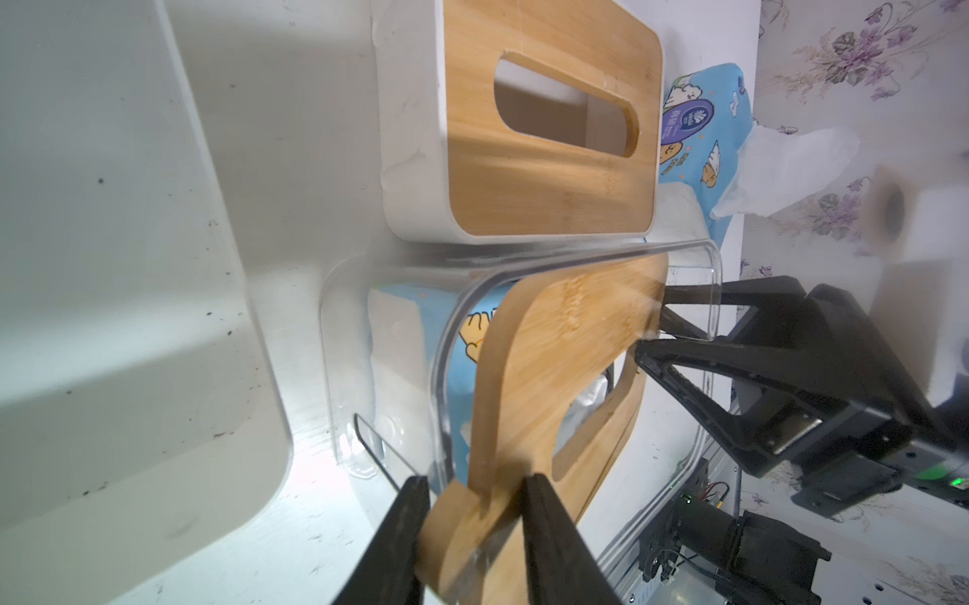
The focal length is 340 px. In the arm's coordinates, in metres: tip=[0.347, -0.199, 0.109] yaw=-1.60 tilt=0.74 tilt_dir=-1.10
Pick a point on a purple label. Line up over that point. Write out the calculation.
Purple label: pixel (684, 118)
Going straight down, the gripper lands at: (478, 490)
Offset right in the picture ≈ 0.284 m
Offset up in the picture ≈ 0.168 m
Picture right, in the arm's axes = (cos(yaw), sin(yaw)) = (cos(-1.60), sin(-1.60)) = (-0.029, -1.000)
Picture up, in the arm's axes = (-sin(yaw), cos(yaw)) = (1.000, -0.029)
Move = offset right × picture right + offset up × picture up = 0.284 × (-0.029, -1.000) + 0.168 × (1.000, -0.029) = (0.160, -0.289) m
New position = tip + move = (0.347, -0.199) + (0.160, -0.289) = (0.507, -0.488) m
Distance to move = √(0.160² + (-0.289)²) = 0.330 m
Lined up to begin with (within 0.02 m)? 0.330 ≥ 0.02, so no
